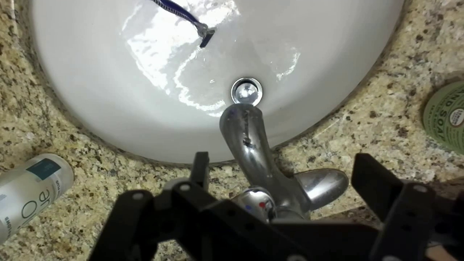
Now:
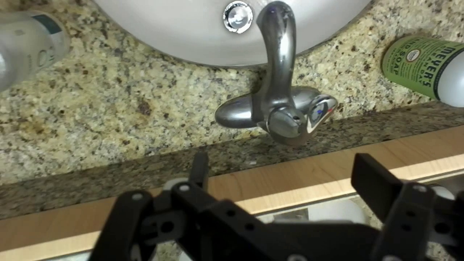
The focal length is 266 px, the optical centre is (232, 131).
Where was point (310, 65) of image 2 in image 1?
[319, 144]
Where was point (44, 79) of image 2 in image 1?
[61, 206]
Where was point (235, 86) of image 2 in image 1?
[234, 182]
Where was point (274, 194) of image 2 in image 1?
out of view
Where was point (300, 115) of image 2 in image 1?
hidden
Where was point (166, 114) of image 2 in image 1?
hidden
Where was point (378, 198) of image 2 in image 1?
on the gripper
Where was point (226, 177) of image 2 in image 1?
out of view
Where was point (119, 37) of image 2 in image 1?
[111, 160]
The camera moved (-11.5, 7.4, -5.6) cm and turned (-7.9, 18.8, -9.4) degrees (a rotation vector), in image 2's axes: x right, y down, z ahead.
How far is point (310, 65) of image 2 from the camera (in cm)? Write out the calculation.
In image 1: (319, 144)
Lens distortion: small
Without the rotation = (319, 144) rotated by (7.9, -18.8, 9.4) degrees = (229, 114)
Shift in x = 229 − 310 = -81 px
Pixels from centre = 229 − 232 = -3 px
Depth = (focal length × move right − pixels from centre × move ahead) / shift = (266 × (-11.5) − (-3) × (-5.6)) / (-81) = (-3059 − 16.8) / (-81) = -3075.8 / (-81) = 38.0 cm
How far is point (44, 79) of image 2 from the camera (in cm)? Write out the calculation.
In image 1: (61, 206)
Lens distortion: small
Without the rotation = (61, 206) rotated by (7.9, -18.8, 9.4) degrees = (-106, 140)
Shift in x = -106 − 44 = -150 px
Pixels from centre = -106 − 232 = -338 px
Depth = (focal length × move right − pixels from centre × move ahead) / shift = (266 × (-11.5) − (-338) × (-5.6)) / (-150) = (-3059 − 1892.8) / (-150) = -4951.8 / (-150) = 33.0 cm
